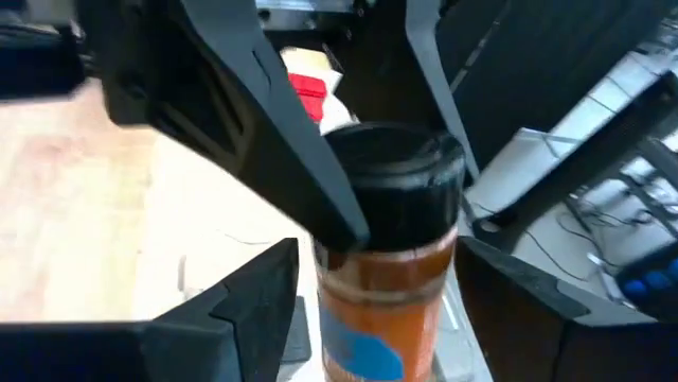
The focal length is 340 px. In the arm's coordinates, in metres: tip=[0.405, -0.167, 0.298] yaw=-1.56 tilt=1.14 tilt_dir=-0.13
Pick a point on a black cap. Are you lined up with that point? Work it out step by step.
Black cap: pixel (400, 160)
Spot straight below the gripper: (374, 251)
Error right in the picture ≈ -0.007 m (measured parallel to the ground, though from here the point appears right of the landing spot)
Error up in the picture ≈ 0.001 m
Picture right, in the arm's axes = (cos(yaw), sin(yaw)) = (cos(-1.56), sin(-1.56)) = (0.011, -1.000)
Picture up, in the arm's axes = (-sin(yaw), cos(yaw)) = (1.000, 0.011)
Move = error right · picture right + error up · picture up = -0.007 · (0.011, -1.000) + 0.001 · (1.000, 0.011) = (0.001, 0.007) m
Target = tip + move = (0.405, -0.167) + (0.001, 0.007) = (0.406, -0.160) m
Distance to move = √(0.001² + 0.007²) = 0.007 m
Lined up (within 0.02 m)? 0.007 < 0.02, so yes
